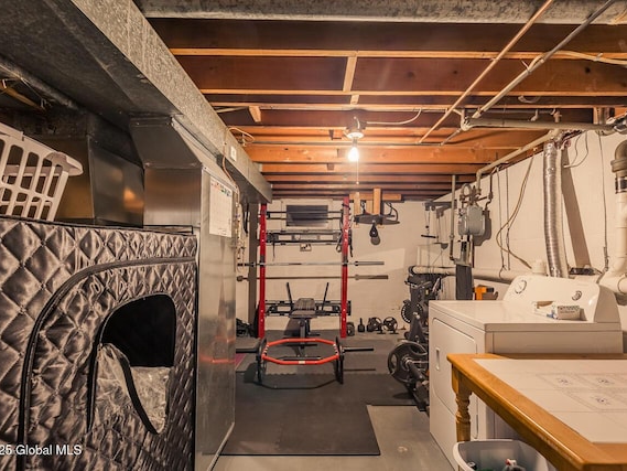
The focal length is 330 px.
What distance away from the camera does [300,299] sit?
5170 mm

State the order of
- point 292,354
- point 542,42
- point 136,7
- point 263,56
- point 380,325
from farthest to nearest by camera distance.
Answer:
point 380,325
point 292,354
point 263,56
point 542,42
point 136,7

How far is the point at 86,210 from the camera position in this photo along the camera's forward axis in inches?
65.1

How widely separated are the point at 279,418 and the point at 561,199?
106 inches

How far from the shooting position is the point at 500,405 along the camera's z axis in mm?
1131

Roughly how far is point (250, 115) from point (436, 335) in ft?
6.87

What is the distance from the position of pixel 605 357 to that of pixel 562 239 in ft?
3.11

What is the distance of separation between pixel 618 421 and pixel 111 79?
203 centimetres

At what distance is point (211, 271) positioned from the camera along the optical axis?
6.72 feet

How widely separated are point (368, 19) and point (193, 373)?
187 cm

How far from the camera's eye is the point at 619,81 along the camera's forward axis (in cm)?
176

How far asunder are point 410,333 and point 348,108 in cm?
245

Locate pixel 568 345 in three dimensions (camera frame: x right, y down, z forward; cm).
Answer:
(127, 55, 160)

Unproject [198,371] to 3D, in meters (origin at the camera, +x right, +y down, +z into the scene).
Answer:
(-0.63, 0.75, 1.85)

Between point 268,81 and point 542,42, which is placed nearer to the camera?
point 542,42

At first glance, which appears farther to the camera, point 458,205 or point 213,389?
point 458,205

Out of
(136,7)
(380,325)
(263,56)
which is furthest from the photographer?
(380,325)

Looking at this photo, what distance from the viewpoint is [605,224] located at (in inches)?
81.3

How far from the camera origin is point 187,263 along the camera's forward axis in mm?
1737

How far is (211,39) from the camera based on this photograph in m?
1.54

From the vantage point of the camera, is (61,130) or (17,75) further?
(61,130)

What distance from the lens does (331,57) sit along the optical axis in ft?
5.99

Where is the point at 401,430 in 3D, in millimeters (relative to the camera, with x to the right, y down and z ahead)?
(672, 1480, 2477)
